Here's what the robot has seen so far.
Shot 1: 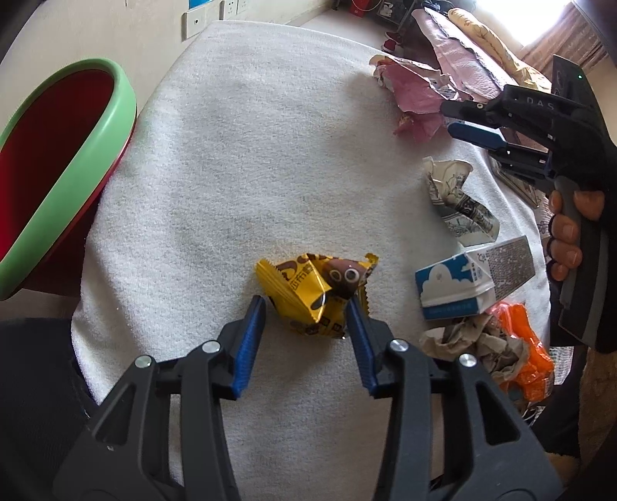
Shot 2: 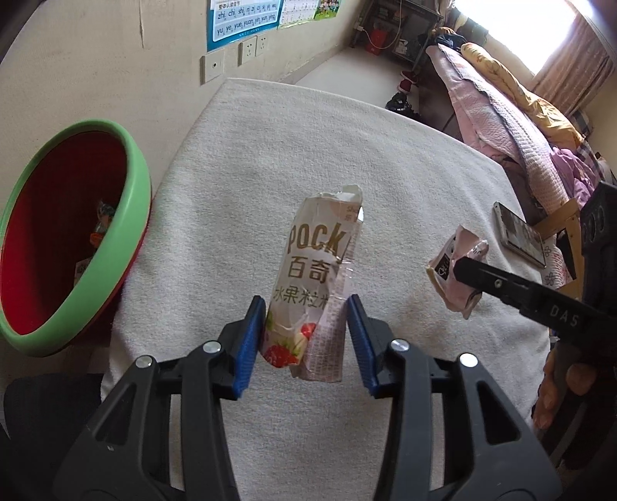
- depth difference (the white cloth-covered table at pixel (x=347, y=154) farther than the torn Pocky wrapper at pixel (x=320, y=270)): 13 centimeters
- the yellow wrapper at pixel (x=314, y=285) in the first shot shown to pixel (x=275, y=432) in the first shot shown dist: 9 centimeters
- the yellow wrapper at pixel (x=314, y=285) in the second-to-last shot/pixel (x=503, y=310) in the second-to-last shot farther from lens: pixel (x=503, y=310) in the second-to-last shot
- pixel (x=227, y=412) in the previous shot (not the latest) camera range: 10 centimeters
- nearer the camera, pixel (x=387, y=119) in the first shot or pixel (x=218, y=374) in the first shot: pixel (x=218, y=374) in the first shot
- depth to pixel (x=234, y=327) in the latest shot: 9 centimeters
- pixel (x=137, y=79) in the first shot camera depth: 36 centimeters
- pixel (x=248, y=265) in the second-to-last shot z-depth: 13 centimeters
